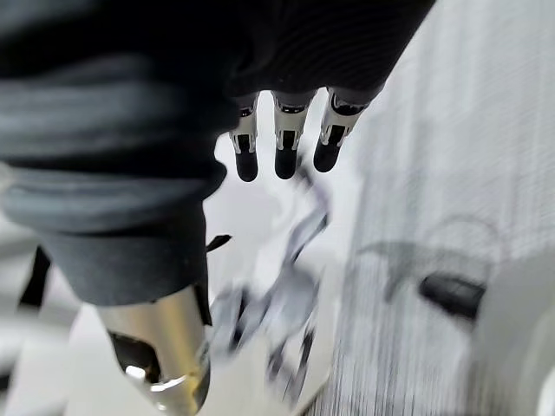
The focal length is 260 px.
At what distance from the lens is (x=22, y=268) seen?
12.0 cm

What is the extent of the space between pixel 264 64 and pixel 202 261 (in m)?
0.05

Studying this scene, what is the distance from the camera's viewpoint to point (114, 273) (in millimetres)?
58

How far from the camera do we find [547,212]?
0.43 m

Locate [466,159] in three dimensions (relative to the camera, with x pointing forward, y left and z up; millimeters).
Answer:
(504, -377, 115)

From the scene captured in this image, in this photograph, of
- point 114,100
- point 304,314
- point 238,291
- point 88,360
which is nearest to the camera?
point 114,100

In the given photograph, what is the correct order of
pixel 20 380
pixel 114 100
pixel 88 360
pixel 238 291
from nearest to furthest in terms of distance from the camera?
1. pixel 114 100
2. pixel 20 380
3. pixel 88 360
4. pixel 238 291

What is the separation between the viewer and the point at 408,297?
542mm

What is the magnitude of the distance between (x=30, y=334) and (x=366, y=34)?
18.2 cm

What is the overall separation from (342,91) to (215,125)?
0.07 metres

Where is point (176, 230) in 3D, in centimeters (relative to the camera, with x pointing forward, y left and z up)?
(6.1, 2.2, -0.3)

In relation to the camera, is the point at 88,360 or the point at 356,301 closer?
the point at 88,360

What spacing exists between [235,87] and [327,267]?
1.389 feet

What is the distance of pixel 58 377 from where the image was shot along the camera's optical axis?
13.8cm

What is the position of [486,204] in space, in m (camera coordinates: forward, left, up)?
(0.483, -0.401, 0.028)

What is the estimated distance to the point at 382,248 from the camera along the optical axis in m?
0.57

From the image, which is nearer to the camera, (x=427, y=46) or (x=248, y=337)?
(x=248, y=337)

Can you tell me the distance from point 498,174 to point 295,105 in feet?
1.77

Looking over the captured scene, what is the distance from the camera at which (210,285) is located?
0.719 ft

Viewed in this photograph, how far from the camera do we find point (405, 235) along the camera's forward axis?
553mm

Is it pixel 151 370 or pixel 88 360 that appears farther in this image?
pixel 88 360

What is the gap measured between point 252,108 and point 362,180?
0.53 meters

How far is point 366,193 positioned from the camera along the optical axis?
599 mm
